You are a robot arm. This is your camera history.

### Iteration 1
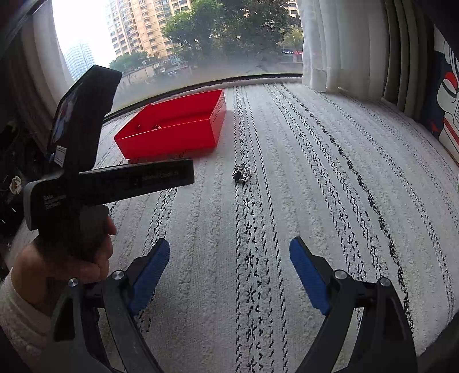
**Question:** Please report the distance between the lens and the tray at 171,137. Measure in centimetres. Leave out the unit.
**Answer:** 27.7

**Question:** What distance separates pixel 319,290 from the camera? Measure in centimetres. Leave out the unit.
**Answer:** 6.7

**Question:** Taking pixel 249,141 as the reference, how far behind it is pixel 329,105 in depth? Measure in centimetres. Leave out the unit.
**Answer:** 7.0


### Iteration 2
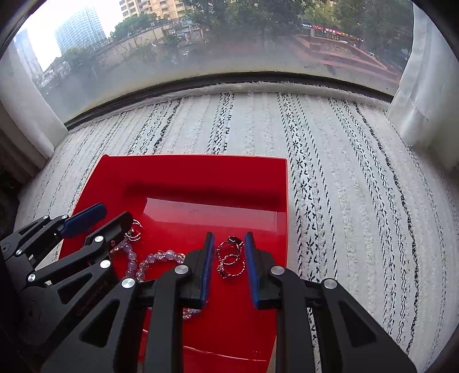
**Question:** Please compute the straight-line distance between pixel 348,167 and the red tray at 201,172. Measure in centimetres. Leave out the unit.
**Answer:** 18.3

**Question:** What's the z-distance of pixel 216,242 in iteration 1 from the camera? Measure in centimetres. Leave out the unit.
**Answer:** 17.2

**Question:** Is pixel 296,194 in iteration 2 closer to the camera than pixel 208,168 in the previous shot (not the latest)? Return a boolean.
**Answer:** true

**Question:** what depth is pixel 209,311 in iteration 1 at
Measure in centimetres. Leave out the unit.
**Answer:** 12.6

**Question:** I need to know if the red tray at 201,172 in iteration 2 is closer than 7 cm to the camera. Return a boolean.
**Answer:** false

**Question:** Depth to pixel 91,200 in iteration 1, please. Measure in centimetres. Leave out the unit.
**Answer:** 8.4

